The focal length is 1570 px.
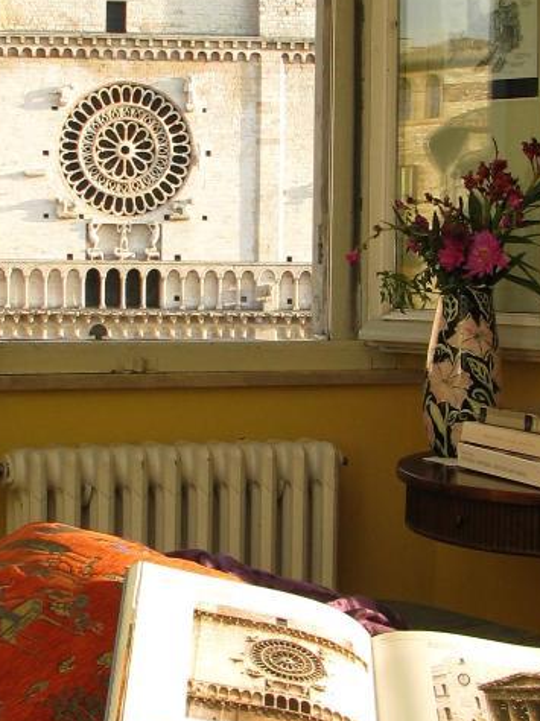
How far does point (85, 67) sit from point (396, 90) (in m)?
22.7

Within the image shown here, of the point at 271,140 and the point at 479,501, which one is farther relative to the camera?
the point at 271,140

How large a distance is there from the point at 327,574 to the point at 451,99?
1.07 metres

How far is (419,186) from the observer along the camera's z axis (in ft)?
11.5

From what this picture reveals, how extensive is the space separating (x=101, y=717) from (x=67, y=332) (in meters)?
2.16

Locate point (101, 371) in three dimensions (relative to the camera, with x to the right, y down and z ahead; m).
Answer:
(-0.36, 0.02, 3.32)

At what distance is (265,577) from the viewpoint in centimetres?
198

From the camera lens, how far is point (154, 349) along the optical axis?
3.38 metres

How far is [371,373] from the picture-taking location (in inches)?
138

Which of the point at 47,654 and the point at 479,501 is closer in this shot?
the point at 47,654

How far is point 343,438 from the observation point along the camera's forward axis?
351 cm

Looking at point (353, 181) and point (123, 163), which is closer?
point (353, 181)

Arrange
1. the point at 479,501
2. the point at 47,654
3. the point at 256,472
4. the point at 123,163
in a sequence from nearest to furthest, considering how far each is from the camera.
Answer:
the point at 47,654 < the point at 479,501 < the point at 256,472 < the point at 123,163

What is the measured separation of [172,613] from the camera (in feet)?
4.72

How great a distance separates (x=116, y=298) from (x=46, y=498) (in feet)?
49.9

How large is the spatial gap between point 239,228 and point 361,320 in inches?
847

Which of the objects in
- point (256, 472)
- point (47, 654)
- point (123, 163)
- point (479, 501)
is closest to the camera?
point (47, 654)

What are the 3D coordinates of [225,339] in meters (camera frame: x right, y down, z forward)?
(-0.10, -0.05, 3.45)

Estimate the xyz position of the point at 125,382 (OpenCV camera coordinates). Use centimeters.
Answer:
(-30, 5, 330)

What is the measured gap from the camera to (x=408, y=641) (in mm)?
1590

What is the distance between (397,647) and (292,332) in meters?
2.23

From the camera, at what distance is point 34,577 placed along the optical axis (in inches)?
64.8

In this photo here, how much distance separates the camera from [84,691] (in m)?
1.46
